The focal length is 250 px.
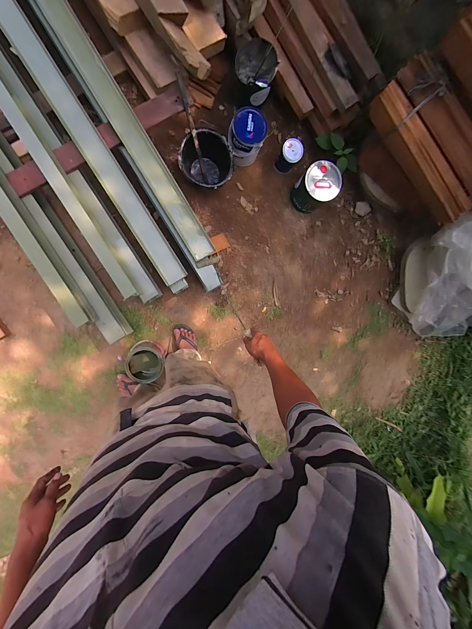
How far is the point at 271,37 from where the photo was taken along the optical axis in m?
1.098

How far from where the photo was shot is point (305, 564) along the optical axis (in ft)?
0.506

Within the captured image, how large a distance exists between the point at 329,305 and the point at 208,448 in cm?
126.0

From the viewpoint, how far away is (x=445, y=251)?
1.213 meters

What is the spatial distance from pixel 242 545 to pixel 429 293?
1612 mm

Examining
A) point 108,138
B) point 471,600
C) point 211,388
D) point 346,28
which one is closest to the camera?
point 211,388

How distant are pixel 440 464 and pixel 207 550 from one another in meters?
2.194

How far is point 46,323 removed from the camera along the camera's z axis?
1203mm

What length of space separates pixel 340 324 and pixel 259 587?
1.477 metres

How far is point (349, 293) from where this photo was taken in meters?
1.465

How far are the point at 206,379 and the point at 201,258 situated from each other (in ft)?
1.896

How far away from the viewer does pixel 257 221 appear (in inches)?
53.14

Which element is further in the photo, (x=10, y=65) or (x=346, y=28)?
(x=346, y=28)

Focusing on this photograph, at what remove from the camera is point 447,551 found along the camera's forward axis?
1.276 m

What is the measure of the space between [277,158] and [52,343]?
1492 millimetres

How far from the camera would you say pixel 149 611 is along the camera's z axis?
14.8 centimetres

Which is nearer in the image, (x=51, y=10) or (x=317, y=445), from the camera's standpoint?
(x=317, y=445)

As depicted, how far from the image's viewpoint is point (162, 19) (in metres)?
0.876

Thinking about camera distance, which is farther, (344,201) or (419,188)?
(344,201)

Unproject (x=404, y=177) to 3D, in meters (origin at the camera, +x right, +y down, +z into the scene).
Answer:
(0.810, -0.663, 1.185)

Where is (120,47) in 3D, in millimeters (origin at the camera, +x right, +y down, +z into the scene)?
(-502, -1157, 1065)

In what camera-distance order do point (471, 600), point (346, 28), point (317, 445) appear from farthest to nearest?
point (471, 600) → point (346, 28) → point (317, 445)

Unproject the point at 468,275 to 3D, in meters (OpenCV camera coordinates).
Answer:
(1.178, -0.197, 1.245)
